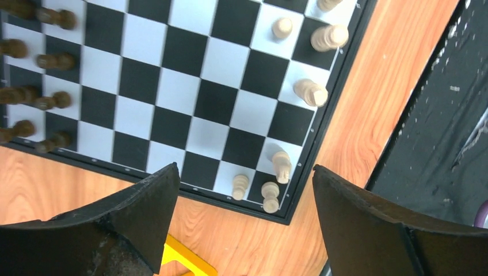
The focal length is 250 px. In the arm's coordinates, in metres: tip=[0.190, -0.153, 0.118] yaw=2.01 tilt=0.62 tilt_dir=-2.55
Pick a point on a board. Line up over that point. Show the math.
Board: pixel (182, 77)
Spot straight below the gripper: (256, 133)
Gap right in the image ≈ -0.067 m
Gap up in the image ≈ 0.049 m
Image right, in the arm's axes = (cos(yaw), sin(yaw)) = (cos(2.01), sin(2.01)) = (-0.425, 0.905)
Image up, in the arm's axes = (-sin(yaw), cos(yaw)) = (-0.905, -0.425)
Move = gap right × image right + gap up × image up = -0.067 × (-0.425, 0.905) + 0.049 × (-0.905, -0.425) = (-0.016, -0.081) m
New position = tip + move = (0.190, -0.153) + (-0.016, -0.081) = (0.174, -0.234) m
Length of the move = √((-0.016)² + (-0.081)²) = 0.083 m
Already lined up (within 0.02 m)? 0.083 ≥ 0.02, so no
